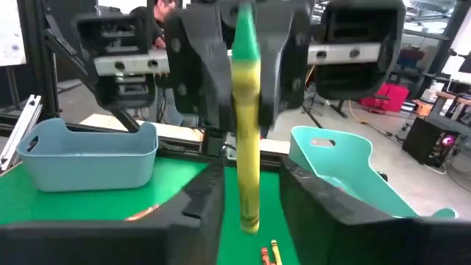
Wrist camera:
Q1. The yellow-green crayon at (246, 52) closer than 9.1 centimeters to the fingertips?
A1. Yes

